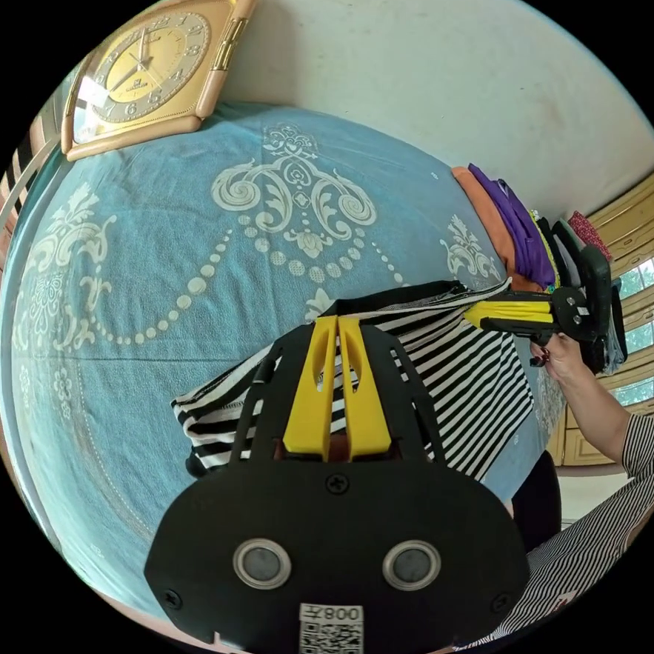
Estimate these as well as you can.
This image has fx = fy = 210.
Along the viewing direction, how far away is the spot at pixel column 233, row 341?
24.3 cm
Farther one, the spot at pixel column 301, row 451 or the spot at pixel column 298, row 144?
the spot at pixel column 298, row 144
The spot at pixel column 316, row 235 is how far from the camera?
32.5 cm
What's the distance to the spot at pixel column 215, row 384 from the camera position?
21.4 cm
